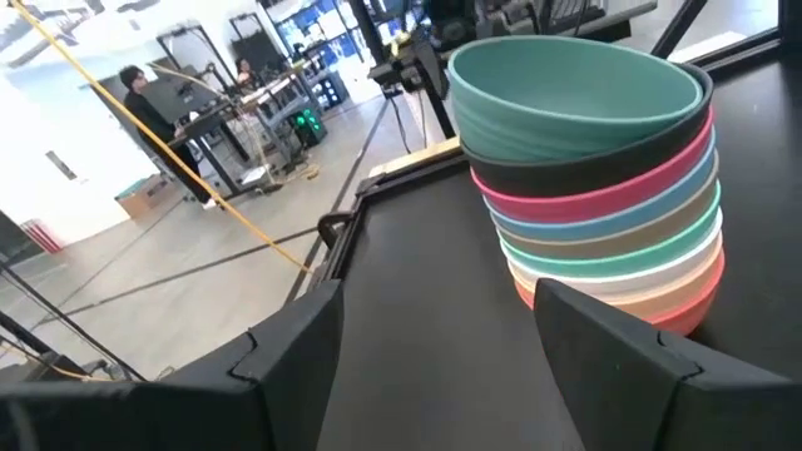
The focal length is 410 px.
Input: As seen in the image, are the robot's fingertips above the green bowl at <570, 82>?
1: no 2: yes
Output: 1: no
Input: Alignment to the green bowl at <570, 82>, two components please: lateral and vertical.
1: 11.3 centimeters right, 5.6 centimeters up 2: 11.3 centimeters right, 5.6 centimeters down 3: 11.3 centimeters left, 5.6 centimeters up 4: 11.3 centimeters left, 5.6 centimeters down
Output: 1: 11.3 centimeters right, 5.6 centimeters up
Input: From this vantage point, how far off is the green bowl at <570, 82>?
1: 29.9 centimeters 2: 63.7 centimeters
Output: 1: 29.9 centimeters
